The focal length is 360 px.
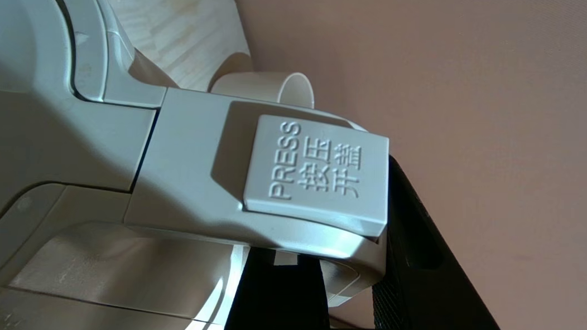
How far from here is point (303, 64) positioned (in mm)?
441

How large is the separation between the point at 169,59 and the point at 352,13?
7.48 inches

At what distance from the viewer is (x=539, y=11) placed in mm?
286

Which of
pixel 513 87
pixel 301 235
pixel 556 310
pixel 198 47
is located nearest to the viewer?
pixel 301 235

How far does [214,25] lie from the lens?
40.5 centimetres

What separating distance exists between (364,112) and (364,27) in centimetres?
10.4

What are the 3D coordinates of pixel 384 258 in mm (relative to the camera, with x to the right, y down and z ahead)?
(22, 22, 84)

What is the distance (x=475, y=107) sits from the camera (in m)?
0.36

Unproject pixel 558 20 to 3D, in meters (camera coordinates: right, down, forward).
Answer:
(0.219, -0.119, 0.283)

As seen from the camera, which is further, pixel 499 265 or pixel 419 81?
pixel 499 265

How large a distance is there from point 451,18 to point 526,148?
16.0 cm

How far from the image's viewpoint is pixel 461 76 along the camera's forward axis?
0.35 meters

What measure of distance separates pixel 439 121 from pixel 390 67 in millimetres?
82

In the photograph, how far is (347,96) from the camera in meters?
0.44

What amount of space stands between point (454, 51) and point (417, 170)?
16.3 cm

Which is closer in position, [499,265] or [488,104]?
[488,104]

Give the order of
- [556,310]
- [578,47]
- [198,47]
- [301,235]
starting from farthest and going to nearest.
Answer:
[556,310] → [198,47] → [578,47] → [301,235]

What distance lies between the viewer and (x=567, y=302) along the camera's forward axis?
0.46 m

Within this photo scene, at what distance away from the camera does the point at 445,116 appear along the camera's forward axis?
0.39 m

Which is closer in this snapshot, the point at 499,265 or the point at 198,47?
the point at 198,47

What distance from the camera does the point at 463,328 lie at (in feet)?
0.22

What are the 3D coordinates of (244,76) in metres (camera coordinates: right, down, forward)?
(-0.052, -0.096, 0.394)

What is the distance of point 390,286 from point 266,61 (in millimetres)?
420
